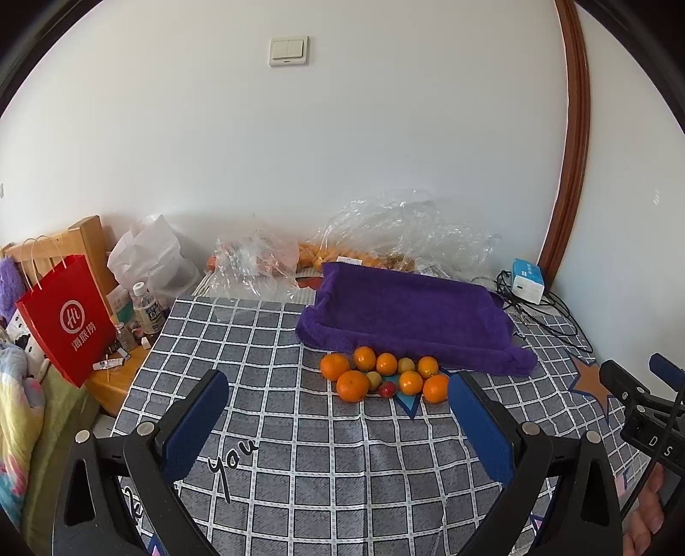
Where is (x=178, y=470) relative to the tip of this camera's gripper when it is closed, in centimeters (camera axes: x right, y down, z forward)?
(-5.0, 1.9, -7.3)

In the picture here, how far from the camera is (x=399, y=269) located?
1.857ft

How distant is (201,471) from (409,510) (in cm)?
23.0

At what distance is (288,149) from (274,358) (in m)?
0.464

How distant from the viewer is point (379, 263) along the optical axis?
586mm

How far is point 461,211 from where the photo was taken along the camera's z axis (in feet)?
1.985

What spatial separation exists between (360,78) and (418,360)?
1.954 feet

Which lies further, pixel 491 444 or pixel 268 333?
pixel 268 333

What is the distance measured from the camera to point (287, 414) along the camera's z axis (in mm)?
298

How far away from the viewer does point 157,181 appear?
55.5cm

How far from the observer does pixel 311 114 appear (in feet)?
1.611

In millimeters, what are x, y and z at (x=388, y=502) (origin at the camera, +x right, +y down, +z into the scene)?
(52, 216, 211)

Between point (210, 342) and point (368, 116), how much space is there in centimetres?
56.5

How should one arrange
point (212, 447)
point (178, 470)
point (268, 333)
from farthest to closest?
point (268, 333), point (212, 447), point (178, 470)

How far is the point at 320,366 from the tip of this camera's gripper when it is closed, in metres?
0.229

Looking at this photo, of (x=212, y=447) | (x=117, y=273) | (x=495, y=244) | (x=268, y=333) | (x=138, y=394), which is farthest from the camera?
(x=495, y=244)

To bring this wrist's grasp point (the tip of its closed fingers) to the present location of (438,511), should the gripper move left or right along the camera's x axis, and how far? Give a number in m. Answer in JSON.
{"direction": "right", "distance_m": 0.107}

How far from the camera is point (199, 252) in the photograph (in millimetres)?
674

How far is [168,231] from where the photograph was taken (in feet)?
1.719

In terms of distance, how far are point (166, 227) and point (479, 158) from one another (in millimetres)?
785

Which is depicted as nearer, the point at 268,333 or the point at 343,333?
the point at 343,333

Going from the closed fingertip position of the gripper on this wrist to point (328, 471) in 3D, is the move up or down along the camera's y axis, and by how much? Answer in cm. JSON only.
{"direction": "down", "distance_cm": 15.3}

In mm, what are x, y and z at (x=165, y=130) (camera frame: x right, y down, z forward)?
(-459, -441, 479)

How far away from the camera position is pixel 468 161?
53.4 centimetres

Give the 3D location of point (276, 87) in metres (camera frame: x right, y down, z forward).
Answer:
(-0.143, -0.479, 0.449)

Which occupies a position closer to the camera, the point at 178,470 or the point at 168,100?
the point at 178,470

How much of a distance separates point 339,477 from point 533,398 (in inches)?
12.69
